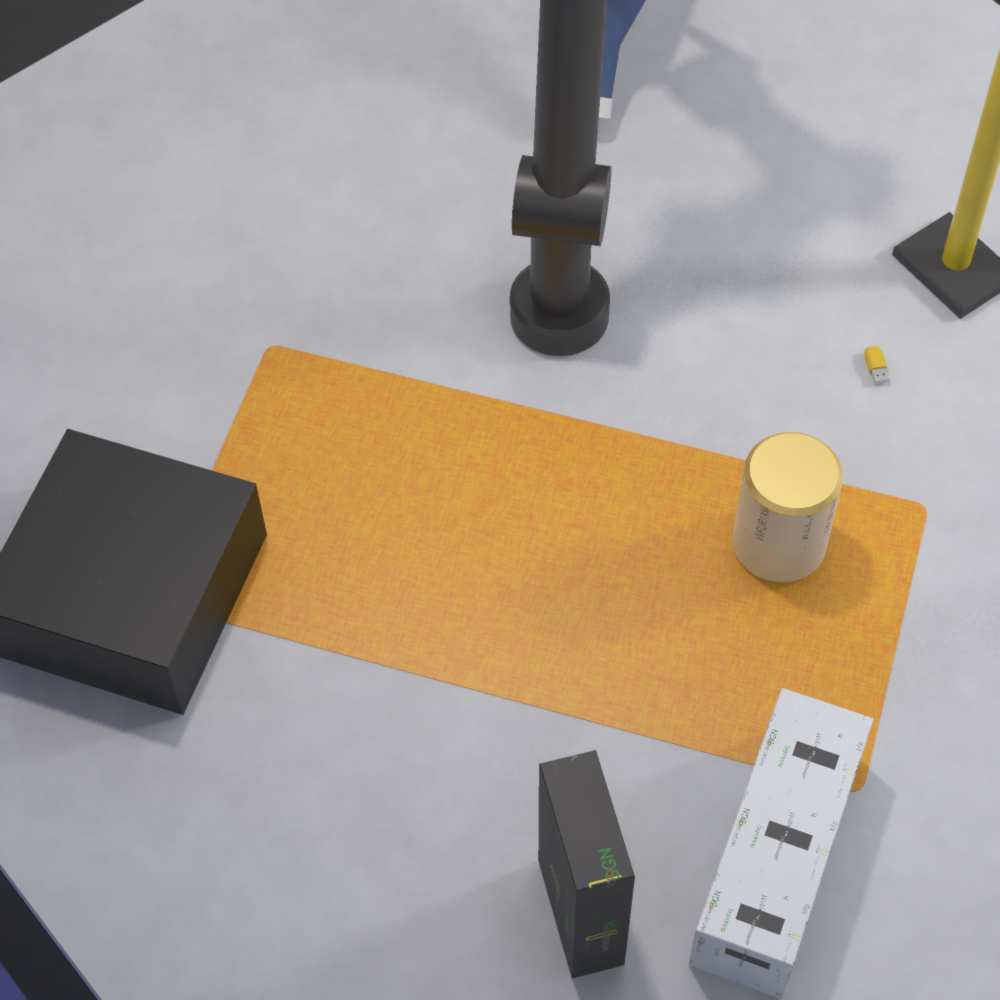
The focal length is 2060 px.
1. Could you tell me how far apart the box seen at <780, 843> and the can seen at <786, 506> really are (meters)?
0.25 meters
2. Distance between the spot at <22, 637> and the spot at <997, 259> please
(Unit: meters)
0.87 meters
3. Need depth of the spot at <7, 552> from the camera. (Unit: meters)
1.55 meters
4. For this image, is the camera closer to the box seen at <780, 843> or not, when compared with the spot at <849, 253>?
yep
